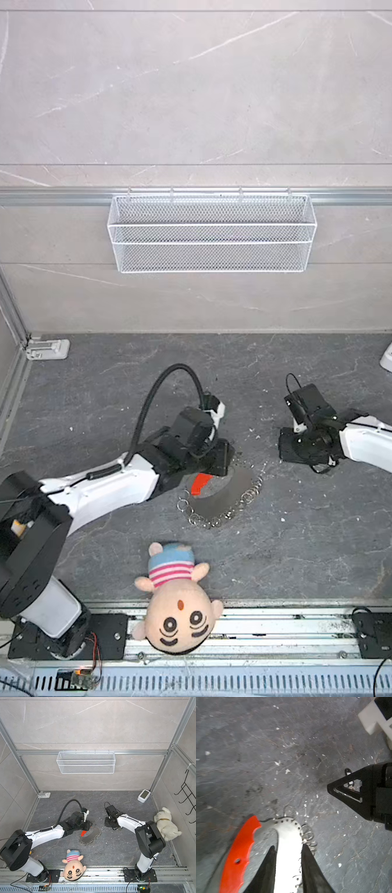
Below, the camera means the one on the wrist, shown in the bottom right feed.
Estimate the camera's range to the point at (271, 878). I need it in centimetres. 7.4 cm or so.
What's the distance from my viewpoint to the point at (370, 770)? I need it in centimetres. Approximately 13.5 cm.
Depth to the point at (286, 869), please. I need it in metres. Maybe 0.181 m.
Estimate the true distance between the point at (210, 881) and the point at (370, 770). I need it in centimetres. approx 23.6 cm
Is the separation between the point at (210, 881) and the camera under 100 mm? no
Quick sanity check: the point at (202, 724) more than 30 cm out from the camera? no
